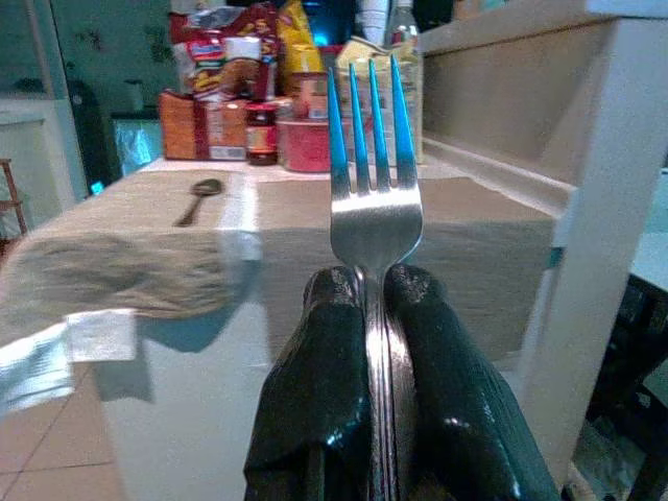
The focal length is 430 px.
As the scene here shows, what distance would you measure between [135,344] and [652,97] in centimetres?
59.0

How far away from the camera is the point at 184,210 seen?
19.16 inches

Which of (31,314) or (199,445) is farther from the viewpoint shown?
(199,445)

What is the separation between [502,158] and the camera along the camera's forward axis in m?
0.615

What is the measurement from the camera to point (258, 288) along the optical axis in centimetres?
46.3

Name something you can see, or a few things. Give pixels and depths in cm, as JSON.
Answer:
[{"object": "fork", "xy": [375, 209], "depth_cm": 11.7}]

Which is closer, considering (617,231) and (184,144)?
(617,231)

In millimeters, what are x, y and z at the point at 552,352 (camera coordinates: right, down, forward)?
(278, 134, 549)

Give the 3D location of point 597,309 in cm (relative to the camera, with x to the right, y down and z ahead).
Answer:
(32.4, 7.5, 52.9)

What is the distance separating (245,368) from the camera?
0.513 metres

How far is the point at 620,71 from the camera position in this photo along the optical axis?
41.0 cm

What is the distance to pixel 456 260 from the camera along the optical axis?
47.2cm

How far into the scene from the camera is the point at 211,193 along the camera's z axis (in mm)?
561

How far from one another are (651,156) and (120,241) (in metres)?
0.554

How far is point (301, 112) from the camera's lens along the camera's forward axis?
737 mm

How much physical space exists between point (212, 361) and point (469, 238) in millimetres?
328

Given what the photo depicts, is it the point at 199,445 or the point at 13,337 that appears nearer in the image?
the point at 13,337

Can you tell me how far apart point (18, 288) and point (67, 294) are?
0.133ft
